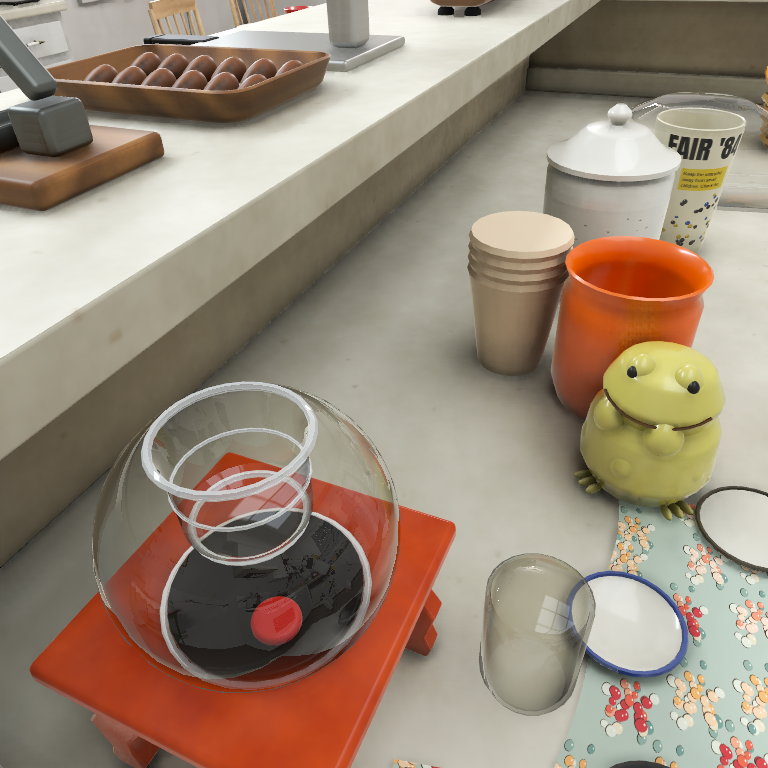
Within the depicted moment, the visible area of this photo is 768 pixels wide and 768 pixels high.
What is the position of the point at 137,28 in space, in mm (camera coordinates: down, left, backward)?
(-2233, 1549, -4022)

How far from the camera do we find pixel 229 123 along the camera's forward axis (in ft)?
1.517

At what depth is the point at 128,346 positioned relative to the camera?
28.0cm

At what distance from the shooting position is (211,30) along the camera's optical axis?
4.617m

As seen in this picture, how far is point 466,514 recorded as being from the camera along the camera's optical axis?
0.461 metres

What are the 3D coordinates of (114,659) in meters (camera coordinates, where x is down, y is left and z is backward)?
(0.118, 0.115, -0.274)

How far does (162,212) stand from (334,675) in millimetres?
238

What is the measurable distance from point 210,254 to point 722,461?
1.342ft

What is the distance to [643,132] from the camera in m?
0.608

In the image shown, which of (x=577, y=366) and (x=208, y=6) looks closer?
(x=577, y=366)

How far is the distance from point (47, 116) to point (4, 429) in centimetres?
20.2

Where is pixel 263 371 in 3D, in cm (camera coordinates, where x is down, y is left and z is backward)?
(-1.2, 11.5, -61.2)

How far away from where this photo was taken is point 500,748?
33.4cm

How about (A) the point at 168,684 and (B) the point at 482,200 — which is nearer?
(A) the point at 168,684

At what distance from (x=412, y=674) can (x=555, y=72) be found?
138.6 cm

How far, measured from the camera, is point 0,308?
255 mm

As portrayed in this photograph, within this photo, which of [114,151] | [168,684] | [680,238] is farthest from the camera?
[680,238]

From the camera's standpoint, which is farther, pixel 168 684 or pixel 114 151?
pixel 114 151

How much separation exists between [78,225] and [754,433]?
0.508 m

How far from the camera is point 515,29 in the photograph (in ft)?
2.439

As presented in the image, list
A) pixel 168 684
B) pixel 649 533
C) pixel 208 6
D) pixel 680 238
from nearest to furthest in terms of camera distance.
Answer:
pixel 168 684, pixel 649 533, pixel 680 238, pixel 208 6

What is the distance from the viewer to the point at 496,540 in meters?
0.441

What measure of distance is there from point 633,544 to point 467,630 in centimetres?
13.1
